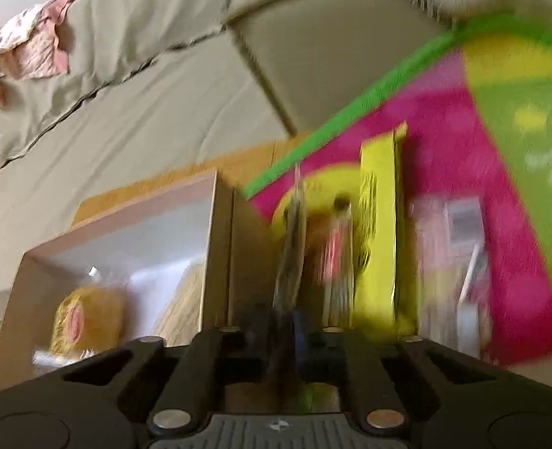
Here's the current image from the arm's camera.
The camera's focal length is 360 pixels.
**Question:** Give me the direct distance from the blurry yellow snack packet at pixel (378, 234) to the spot at pixel (265, 157). In cm, please.
**Answer:** around 14.2 centimeters

**Question:** farther from camera: the blurry yellow snack packet at pixel (378, 234) than the spot at pixel (176, 221)? Write 1 for yes and 0 for no.
**Answer:** 0

**Question:** Range to the spot at pixel (265, 157) in cm?
**Answer:** around 29.9 centimeters

**Question:** How much farther off is the spot at pixel (377, 192) than the spot at pixel (540, 351) in cm?
**Answer:** around 7.4 centimeters

**Question:** Which of the two, the spot at pixel (235, 156) or the spot at pixel (431, 6), is further from the camera?
**Answer:** the spot at pixel (235, 156)

**Question:** Find the distance between the spot at pixel (414, 255) and the camera. In cm, please.
**Answer:** around 18.2 centimeters

**Question:** Work out how far the spot at pixel (414, 255) is from the spot at pixel (540, 351). In cm, please.
**Answer:** around 8.5 centimeters

**Question:** I want to know how far the spot at pixel (431, 6) is from the spot at pixel (377, 192). In cm, please.
**Answer:** around 12.9 centimeters

